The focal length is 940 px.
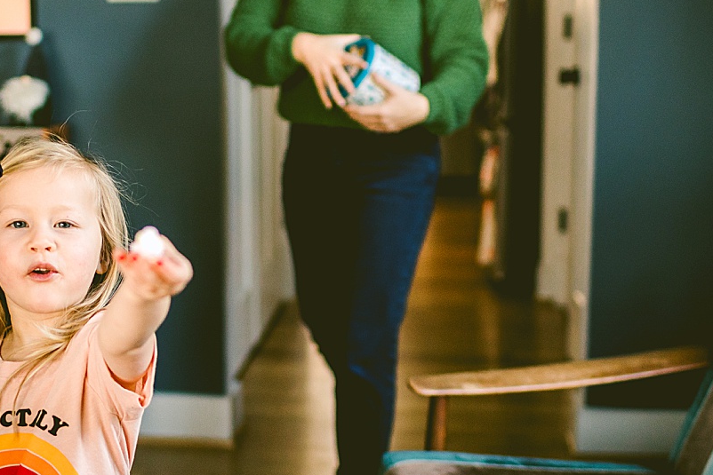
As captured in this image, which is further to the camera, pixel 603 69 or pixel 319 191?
pixel 603 69

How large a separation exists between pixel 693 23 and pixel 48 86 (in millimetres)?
1660

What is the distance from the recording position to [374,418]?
1925 millimetres

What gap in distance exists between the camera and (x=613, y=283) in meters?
2.52

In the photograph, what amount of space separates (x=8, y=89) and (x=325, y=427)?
131 cm

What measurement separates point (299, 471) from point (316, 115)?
1.04 metres

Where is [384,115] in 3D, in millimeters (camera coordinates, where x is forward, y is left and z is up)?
(1720, -50, 222)

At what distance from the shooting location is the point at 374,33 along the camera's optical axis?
1861 millimetres

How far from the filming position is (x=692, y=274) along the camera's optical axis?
249cm

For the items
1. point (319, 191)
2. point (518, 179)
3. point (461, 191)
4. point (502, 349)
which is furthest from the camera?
point (461, 191)

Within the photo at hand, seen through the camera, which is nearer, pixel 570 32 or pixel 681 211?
pixel 681 211

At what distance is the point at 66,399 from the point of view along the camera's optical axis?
96 centimetres

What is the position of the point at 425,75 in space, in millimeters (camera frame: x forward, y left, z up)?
(1953, -141, 336)

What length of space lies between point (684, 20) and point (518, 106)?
5.85ft

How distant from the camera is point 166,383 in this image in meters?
2.63

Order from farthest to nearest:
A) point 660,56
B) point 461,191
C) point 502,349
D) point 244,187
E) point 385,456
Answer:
point 461,191
point 502,349
point 244,187
point 660,56
point 385,456

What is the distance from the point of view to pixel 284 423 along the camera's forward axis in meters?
2.79

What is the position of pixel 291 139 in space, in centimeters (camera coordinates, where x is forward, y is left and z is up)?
(196, 14, 21)

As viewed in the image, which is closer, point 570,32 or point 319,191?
point 319,191

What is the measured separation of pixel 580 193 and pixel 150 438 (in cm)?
137

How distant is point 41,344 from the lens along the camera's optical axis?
3.23ft

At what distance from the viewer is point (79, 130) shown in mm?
2528

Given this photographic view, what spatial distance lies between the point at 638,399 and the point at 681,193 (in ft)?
1.83
